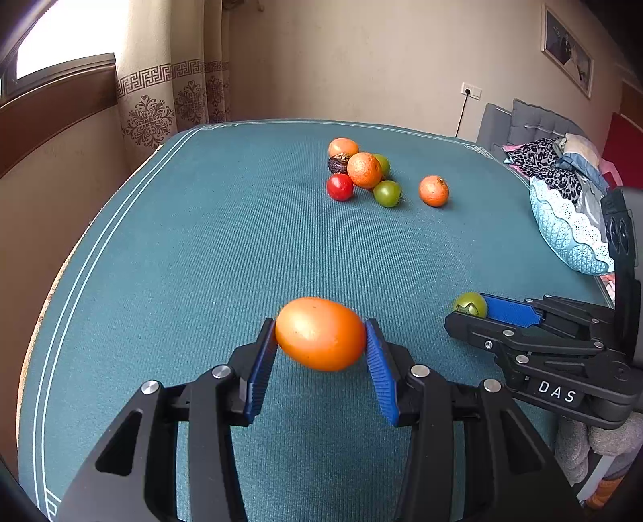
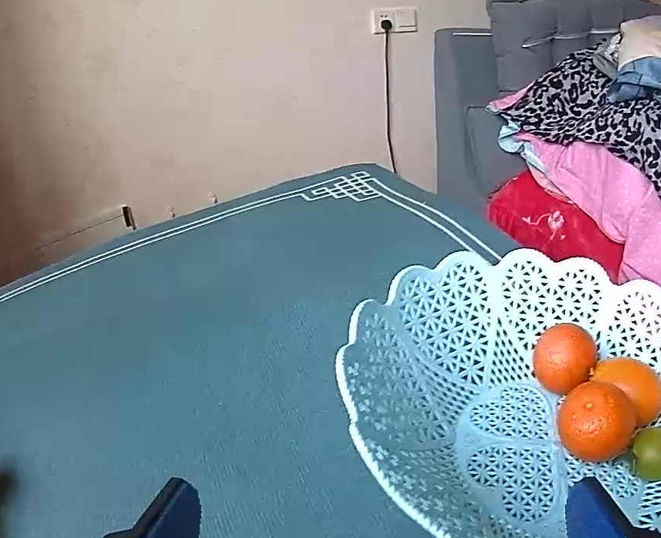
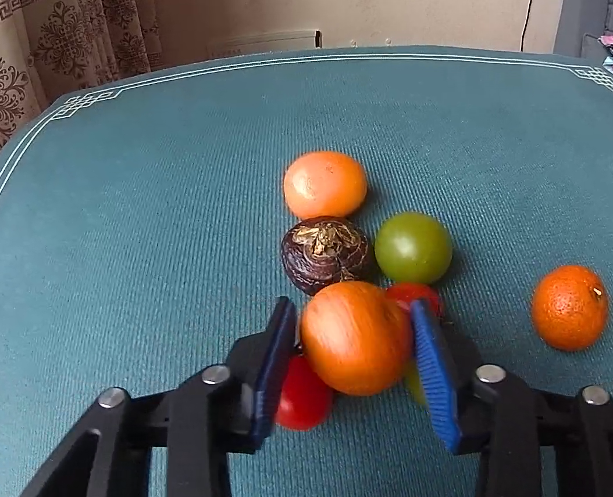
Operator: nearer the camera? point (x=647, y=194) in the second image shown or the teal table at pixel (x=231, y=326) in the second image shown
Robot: The teal table at pixel (x=231, y=326) in the second image shown.
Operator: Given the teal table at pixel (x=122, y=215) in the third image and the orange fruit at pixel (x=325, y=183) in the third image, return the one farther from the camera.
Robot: The teal table.
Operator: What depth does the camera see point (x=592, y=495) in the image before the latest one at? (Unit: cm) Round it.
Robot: Approximately 8 centimetres.
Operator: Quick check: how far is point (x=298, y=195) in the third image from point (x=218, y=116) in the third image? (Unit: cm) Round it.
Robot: Approximately 14 centimetres.
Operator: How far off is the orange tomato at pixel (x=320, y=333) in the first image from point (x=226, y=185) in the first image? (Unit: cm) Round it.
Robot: Approximately 23 centimetres.
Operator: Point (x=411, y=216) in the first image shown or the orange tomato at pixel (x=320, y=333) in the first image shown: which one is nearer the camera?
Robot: The orange tomato at pixel (x=320, y=333) in the first image shown.
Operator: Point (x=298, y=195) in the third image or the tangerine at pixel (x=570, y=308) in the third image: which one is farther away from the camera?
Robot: Point (x=298, y=195) in the third image.
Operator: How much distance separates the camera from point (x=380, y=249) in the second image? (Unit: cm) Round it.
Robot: Approximately 39 centimetres.
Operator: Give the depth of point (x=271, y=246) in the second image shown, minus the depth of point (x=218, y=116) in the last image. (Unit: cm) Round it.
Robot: 16 centimetres.
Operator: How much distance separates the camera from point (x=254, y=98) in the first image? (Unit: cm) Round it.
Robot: Approximately 116 centimetres.
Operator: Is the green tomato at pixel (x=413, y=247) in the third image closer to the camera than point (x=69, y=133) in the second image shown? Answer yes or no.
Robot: Yes.
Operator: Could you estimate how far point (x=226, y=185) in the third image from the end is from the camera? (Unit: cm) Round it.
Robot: Approximately 26 centimetres.
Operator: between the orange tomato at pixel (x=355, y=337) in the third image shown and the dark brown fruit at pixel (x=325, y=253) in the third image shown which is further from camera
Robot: The dark brown fruit.
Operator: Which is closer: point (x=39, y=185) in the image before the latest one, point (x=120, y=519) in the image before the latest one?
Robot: Point (x=120, y=519) in the image before the latest one.
